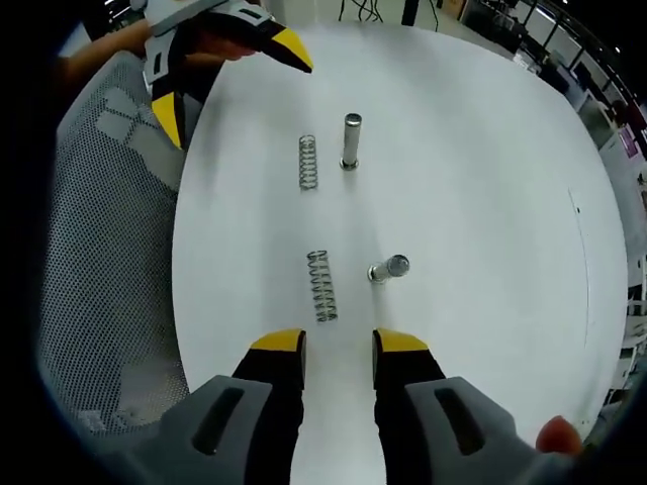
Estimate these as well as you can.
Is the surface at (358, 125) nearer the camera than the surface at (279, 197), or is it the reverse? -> The nearer to the camera, of the surface at (358, 125) and the surface at (279, 197), is the surface at (358, 125).
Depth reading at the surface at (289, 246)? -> Along the camera's viewing axis, the surface at (289, 246) is 16.6 cm out.
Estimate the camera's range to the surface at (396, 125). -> The distance from the camera to the surface at (396, 125) is 19.7 cm.
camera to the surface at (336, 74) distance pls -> The surface at (336, 74) lies at roughly 22.3 cm from the camera.
